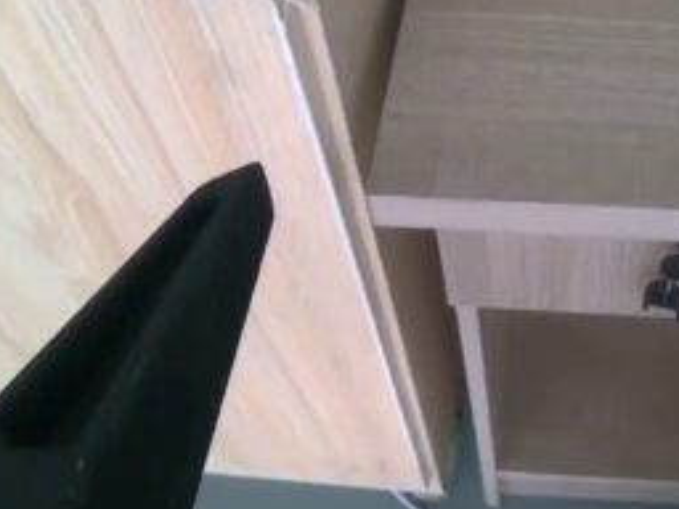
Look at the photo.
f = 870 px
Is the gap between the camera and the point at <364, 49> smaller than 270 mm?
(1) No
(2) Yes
(1) No
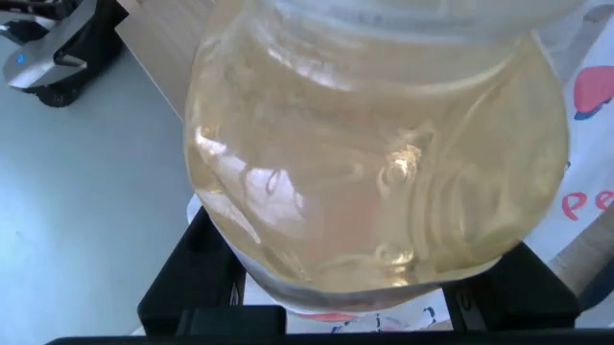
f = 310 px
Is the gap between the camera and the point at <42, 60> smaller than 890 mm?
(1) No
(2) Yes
(1) No
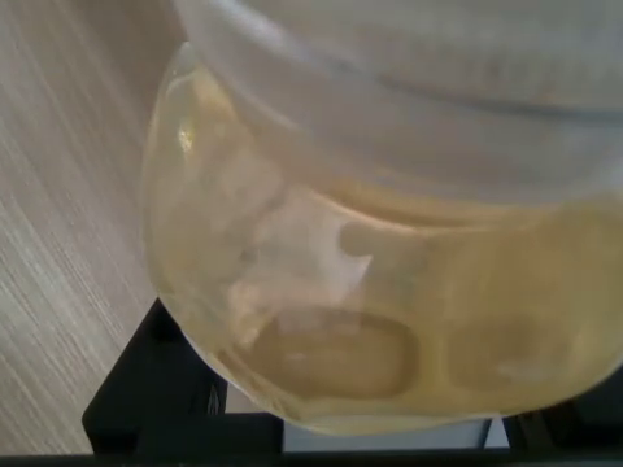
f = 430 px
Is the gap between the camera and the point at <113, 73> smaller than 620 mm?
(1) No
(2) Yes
(2) Yes
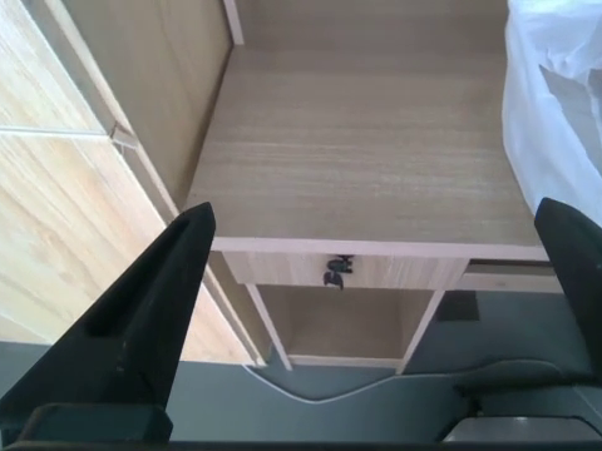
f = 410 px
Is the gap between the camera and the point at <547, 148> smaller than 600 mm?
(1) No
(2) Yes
(2) Yes
